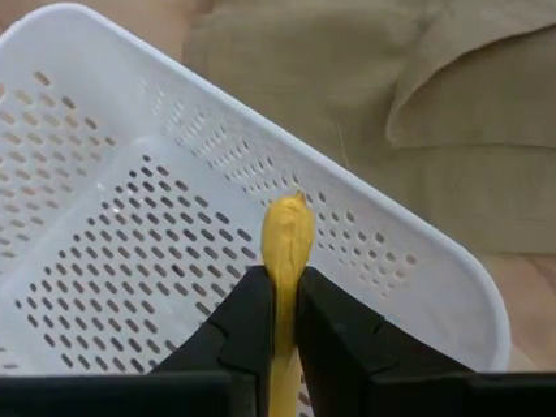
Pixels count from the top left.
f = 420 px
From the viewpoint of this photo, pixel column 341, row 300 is nine centimetres away.
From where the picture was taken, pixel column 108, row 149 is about twenty-two centimetres away.
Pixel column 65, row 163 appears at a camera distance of twenty centimetres.
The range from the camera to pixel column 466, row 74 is eighteen centimetres.
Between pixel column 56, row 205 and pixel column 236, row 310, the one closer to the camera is pixel column 236, row 310.
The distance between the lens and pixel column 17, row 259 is twenty-one centimetres.
